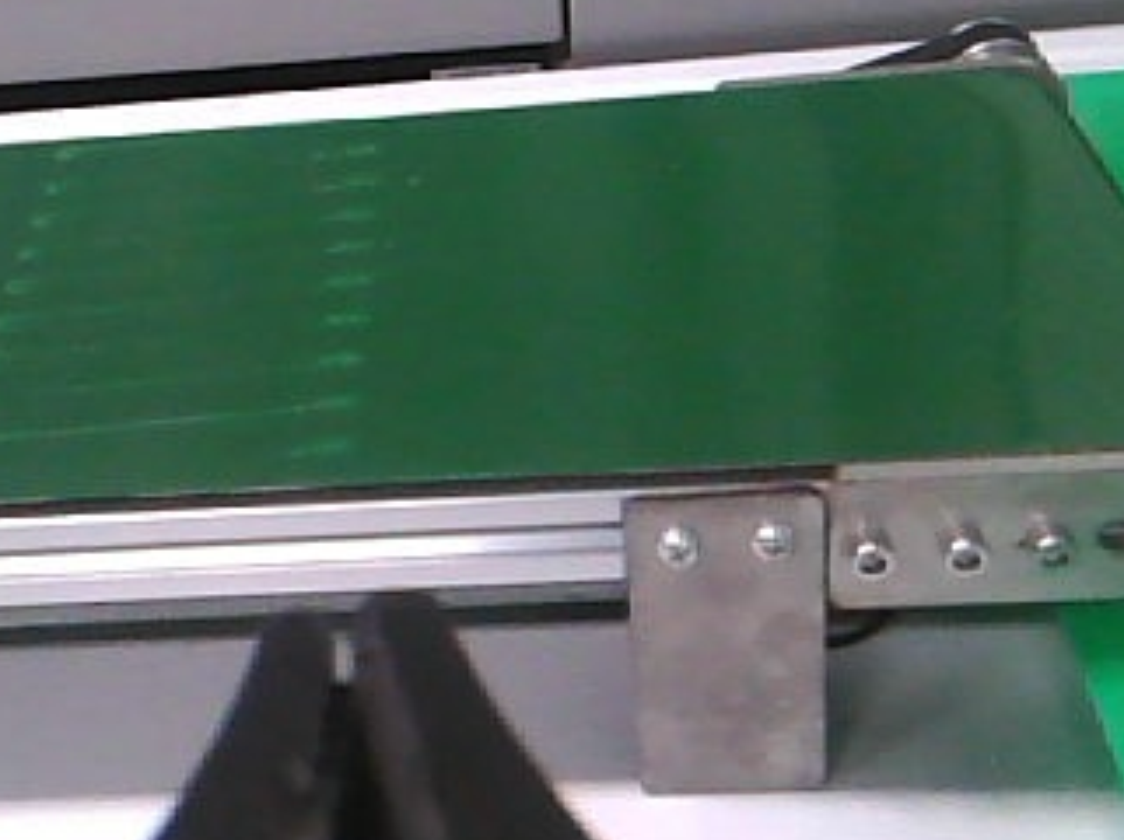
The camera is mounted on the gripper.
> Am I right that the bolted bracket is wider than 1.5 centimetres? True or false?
True.
